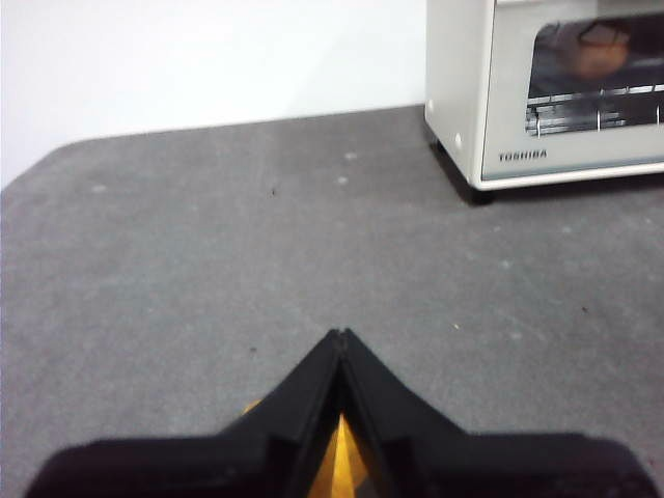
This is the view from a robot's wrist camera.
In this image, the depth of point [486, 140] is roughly 39.3 centimetres.
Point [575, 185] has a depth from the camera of 46.2 centimetres.
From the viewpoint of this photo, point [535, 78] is 36.7 centimetres away.
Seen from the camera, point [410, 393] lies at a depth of 9.3 centimetres.
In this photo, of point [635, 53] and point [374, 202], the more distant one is point [374, 202].
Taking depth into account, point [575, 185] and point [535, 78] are 14.1 centimetres apart.
